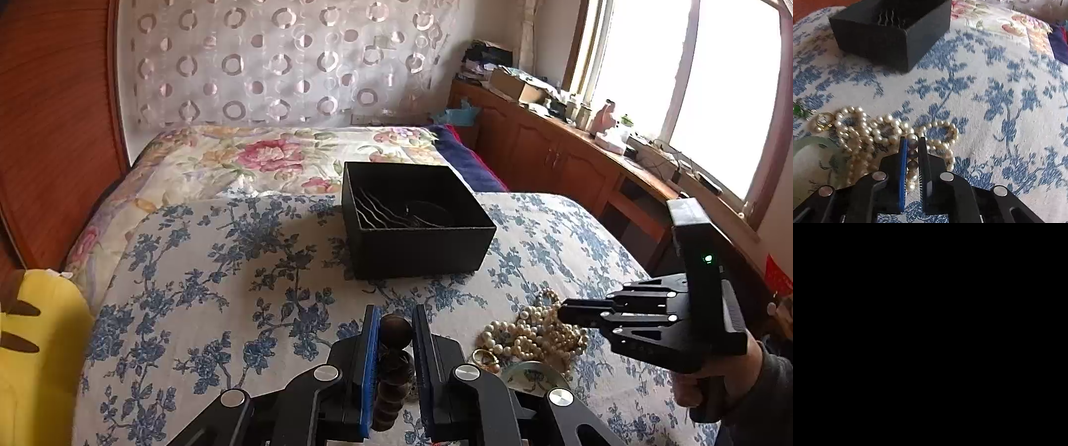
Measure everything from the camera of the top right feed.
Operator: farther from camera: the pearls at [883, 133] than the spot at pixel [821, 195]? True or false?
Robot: true
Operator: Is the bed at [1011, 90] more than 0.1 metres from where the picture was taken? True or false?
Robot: true
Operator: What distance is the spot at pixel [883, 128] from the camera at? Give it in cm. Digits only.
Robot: 14.9
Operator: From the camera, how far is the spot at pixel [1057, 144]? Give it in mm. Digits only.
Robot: 149
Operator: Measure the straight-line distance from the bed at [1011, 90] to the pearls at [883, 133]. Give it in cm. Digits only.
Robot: 15.1
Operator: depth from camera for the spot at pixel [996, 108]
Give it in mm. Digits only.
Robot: 173
